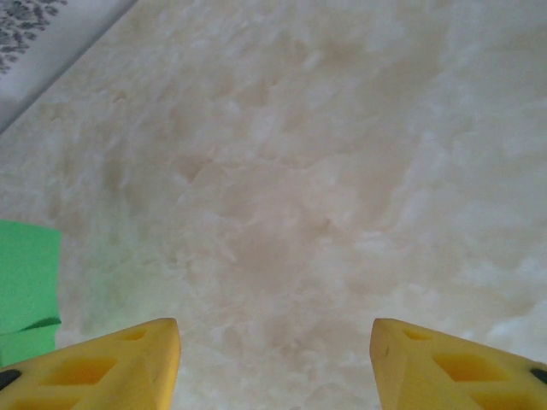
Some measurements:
### Please report the distance between the lens and the spot at pixel (329,120).
Roughly 9.7 inches from the viewpoint.

### What's the distance from my viewpoint to the spot at pixel (355,272)?
Looks like 8.6 inches.

### Which is nearer to us in this shot, the spot at pixel (344,123) or the spot at pixel (254,166)?
Pretty sure it's the spot at pixel (344,123).

### Compute the depth of the spot at pixel (461,25) in camera coordinates.
I'd estimate 8.1 inches.

### Are the camera and the spot at pixel (478,389) more than 3 inches apart?
No

### Tell me the distance between the camera and the spot at pixel (10,196).
The spot at pixel (10,196) sits about 21.0 inches away.

### I want to know how far the spot at pixel (478,389) is from the spot at pixel (461,25).
Just about 8.8 inches.

